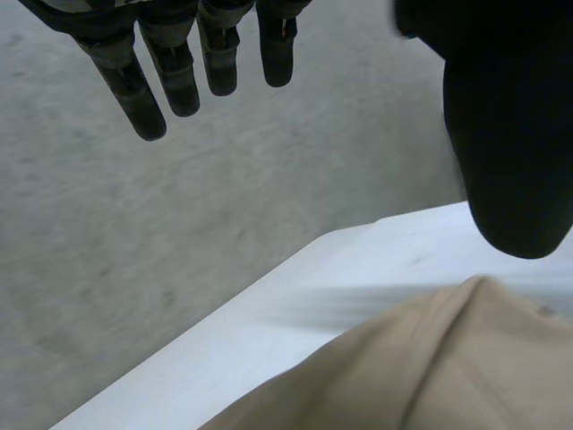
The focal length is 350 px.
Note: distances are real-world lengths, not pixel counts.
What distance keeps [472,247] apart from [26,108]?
705mm

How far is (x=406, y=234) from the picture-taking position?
626 millimetres

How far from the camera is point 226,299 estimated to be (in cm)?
72.7

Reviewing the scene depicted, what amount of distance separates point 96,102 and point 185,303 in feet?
1.323

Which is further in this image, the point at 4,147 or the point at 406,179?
the point at 406,179

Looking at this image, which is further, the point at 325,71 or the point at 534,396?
the point at 325,71

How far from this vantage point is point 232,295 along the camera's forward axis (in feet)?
2.421

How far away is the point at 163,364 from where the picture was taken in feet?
1.793

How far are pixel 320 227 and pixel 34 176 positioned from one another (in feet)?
2.074

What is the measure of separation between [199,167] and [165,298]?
275 millimetres

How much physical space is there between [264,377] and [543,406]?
277mm

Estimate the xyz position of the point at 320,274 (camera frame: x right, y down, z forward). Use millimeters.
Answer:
(58, 101, 625)

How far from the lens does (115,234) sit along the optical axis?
613 millimetres

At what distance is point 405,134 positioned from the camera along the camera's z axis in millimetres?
1301

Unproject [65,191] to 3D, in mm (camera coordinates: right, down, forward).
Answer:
(-366, -44, 576)

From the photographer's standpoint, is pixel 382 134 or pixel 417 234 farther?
pixel 382 134

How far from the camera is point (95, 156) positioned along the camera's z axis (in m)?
0.614

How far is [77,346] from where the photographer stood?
55.0cm

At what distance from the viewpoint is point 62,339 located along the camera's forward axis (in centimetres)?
53.9

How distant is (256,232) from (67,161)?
393 millimetres

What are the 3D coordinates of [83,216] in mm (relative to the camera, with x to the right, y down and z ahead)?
(-342, -3, 586)

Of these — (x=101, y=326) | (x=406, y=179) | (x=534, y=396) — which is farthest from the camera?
(x=406, y=179)

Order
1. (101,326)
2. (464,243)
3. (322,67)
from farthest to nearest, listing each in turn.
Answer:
(322,67) > (101,326) > (464,243)
